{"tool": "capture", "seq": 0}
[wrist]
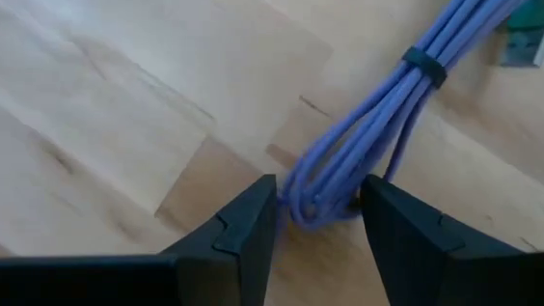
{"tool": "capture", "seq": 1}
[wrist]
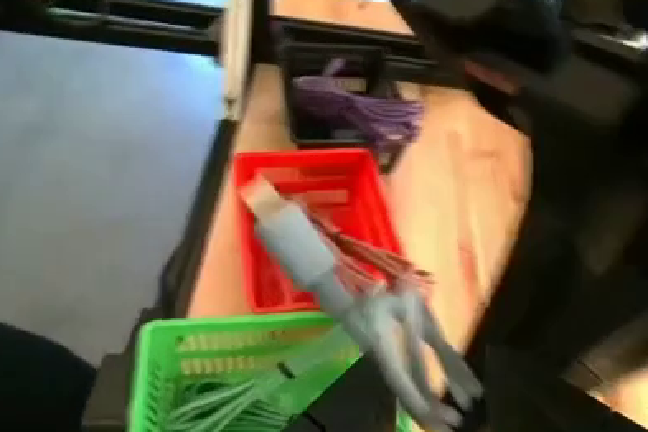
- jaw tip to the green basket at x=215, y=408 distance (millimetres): 265
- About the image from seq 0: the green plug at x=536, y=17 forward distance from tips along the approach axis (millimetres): 13
